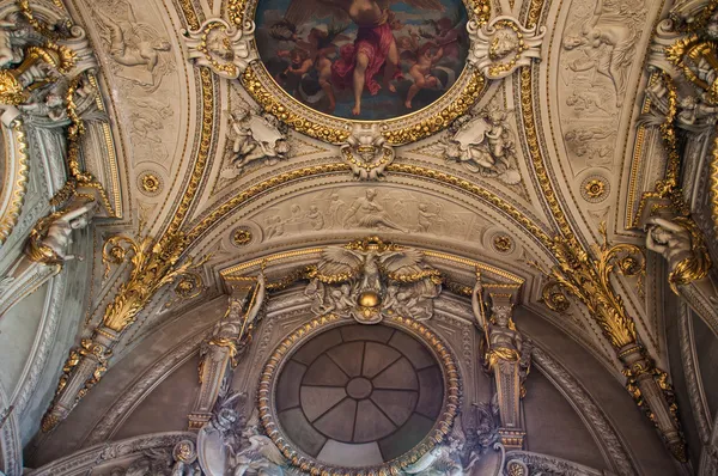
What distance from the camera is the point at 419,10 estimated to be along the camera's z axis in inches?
373

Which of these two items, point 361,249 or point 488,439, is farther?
point 361,249

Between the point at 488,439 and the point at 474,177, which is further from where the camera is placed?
the point at 474,177

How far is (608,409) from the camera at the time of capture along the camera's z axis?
8.70 m

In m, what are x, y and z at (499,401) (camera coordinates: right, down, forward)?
(1.69, 1.96, 8.55)

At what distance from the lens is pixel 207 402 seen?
8.74 m

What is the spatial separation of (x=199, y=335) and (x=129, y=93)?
136 inches

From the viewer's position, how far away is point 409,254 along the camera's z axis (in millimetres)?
10328

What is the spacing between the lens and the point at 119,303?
9.34 metres

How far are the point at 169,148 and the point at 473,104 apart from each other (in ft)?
14.1

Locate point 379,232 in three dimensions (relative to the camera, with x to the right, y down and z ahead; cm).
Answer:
(32, -8, 1077)

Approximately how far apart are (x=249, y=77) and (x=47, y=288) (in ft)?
12.5

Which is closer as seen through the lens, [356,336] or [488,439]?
[488,439]

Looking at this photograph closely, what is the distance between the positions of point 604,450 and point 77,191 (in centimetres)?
729

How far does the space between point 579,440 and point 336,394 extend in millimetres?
3047

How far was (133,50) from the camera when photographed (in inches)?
373

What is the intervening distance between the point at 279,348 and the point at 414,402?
197 centimetres

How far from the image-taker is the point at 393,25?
9664mm

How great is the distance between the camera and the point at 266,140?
10.1 m

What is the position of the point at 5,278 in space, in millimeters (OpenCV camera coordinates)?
(-3924, 445, 7914)

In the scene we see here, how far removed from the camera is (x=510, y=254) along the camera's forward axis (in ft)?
33.5
